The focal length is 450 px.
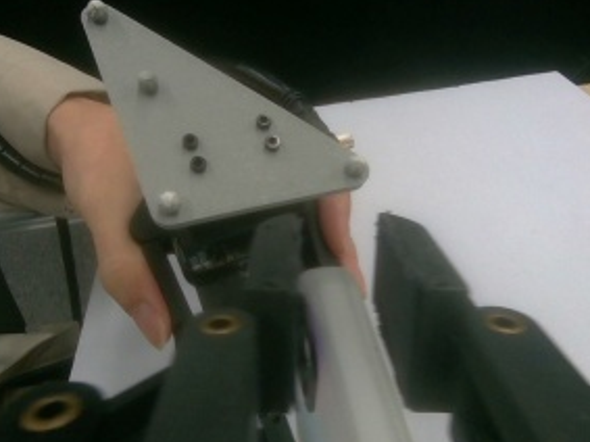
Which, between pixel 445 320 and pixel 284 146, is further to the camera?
pixel 284 146

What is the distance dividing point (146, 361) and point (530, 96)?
1.488ft

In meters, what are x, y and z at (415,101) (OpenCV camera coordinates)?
(0.131, -0.130, 0.489)

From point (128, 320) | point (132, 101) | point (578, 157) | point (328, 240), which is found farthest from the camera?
point (578, 157)

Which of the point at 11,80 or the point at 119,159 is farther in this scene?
the point at 11,80

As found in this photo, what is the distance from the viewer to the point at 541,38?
4.174 feet

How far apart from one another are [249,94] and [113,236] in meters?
0.076

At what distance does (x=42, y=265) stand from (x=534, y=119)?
55.03 inches

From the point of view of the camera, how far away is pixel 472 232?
0.344 m

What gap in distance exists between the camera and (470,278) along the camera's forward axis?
31.2cm

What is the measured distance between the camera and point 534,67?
4.363 feet

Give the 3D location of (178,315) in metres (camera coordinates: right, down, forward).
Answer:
(-0.042, 0.034, 0.163)

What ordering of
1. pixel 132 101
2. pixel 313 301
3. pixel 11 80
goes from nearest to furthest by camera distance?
pixel 313 301, pixel 132 101, pixel 11 80

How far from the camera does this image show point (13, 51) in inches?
8.49

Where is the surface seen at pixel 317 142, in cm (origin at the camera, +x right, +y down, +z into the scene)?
(0.6, -2.2, 12.7)

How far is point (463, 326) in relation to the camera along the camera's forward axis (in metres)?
0.074

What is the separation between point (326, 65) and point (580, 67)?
852 millimetres

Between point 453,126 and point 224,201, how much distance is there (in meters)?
0.384

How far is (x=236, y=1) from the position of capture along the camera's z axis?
2.966ft

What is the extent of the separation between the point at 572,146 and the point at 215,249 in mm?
385

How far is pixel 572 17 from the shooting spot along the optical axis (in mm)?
1254

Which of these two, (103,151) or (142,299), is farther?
(103,151)

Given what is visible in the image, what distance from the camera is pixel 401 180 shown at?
39.4 cm
